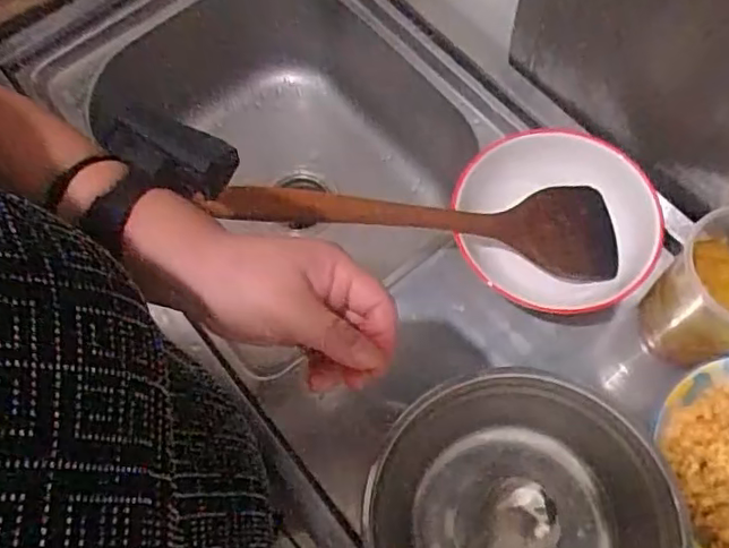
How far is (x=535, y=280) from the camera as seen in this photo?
608 mm

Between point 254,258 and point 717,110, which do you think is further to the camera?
point 717,110

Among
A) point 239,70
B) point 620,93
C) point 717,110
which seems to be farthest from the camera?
point 239,70

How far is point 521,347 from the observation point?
618 millimetres

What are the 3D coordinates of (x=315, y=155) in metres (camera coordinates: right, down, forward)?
(-0.069, -0.165, 0.948)

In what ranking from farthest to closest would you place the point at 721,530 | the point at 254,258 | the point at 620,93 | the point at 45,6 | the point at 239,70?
the point at 239,70
the point at 45,6
the point at 620,93
the point at 721,530
the point at 254,258

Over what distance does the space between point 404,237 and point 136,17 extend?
38.4 centimetres

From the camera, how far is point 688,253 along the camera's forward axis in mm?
541

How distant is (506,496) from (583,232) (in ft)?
0.820

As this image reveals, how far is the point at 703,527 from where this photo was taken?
0.516 meters

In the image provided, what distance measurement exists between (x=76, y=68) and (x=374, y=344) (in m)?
0.551

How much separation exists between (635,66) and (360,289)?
0.396 meters

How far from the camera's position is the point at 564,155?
623 millimetres

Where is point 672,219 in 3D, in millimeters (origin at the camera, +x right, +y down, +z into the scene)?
(291, -52, 640)

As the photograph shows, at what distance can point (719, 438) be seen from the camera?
0.522 metres

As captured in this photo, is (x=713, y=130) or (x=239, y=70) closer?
(x=713, y=130)

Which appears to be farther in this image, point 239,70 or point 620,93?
point 239,70

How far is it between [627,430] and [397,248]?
0.284m

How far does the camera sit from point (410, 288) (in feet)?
2.135

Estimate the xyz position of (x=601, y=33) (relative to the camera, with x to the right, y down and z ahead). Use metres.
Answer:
(0.220, -0.223, 0.629)

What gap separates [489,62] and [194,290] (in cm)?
49.4

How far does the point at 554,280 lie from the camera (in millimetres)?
611

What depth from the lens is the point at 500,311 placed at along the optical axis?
2.026 ft
